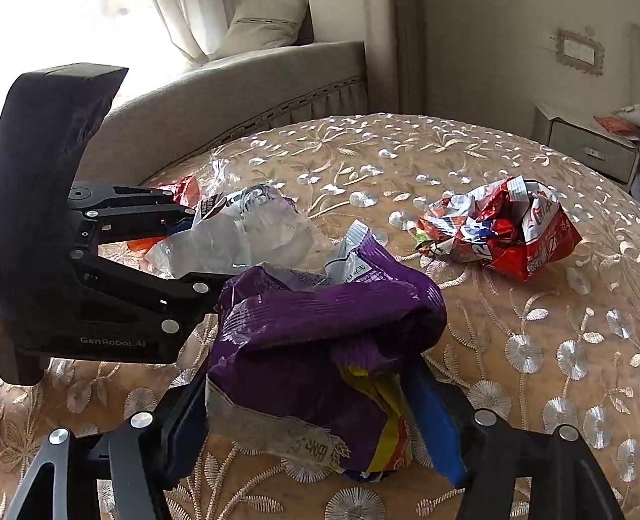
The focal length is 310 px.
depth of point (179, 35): 93.3 centimeters
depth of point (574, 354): 12.6 centimeters
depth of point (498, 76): 112.0 centimeters
